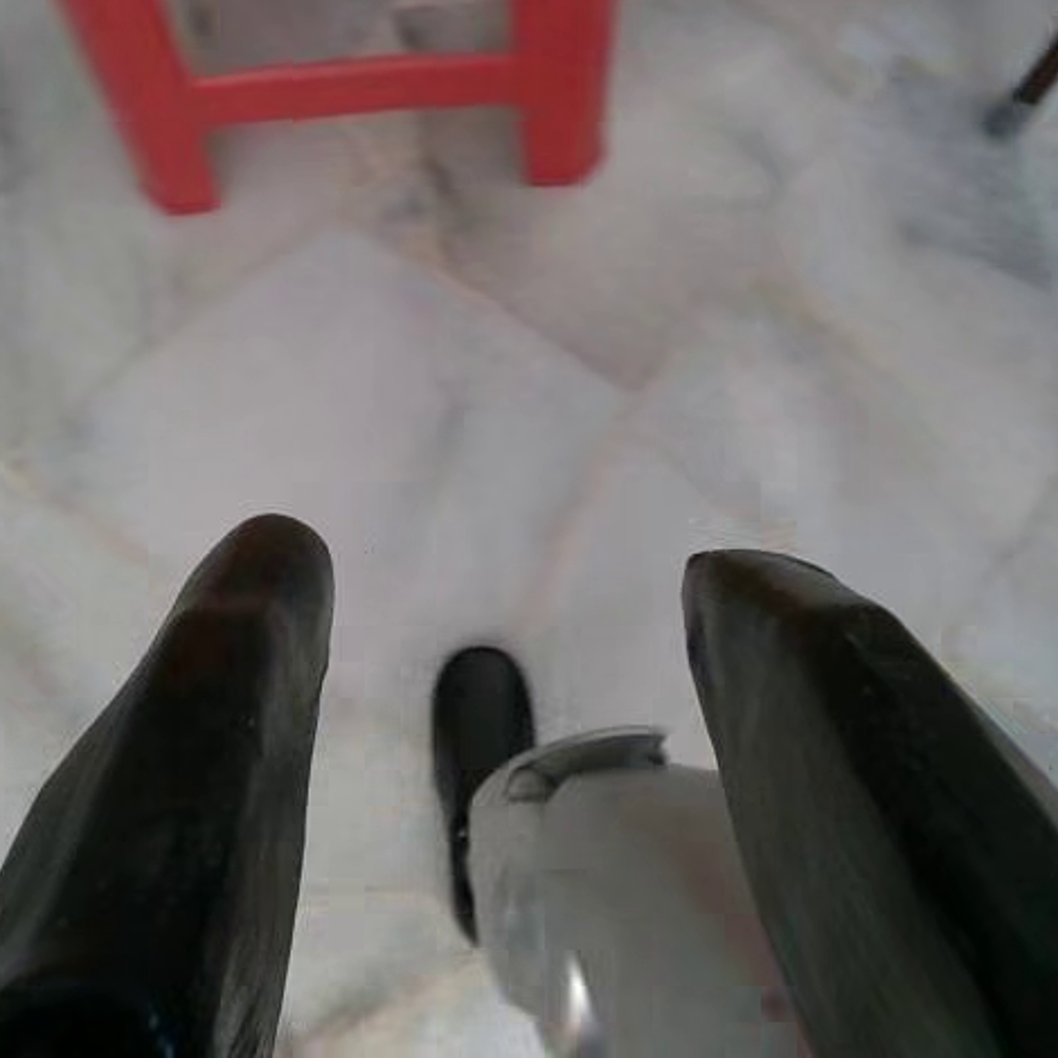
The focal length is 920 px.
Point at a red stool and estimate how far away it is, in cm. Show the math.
Pixel: (550, 77)
Endpoints: (106, 95), (604, 95)
Size in the image = 604 - 106 = 498 px
Physical size ≈ 30.8 cm
Distance = focal length × physical size / size in the image = 920 × 30.8 / 498 = 56.9 cm
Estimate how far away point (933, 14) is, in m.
0.713
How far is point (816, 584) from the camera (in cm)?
8.6
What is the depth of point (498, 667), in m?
0.625
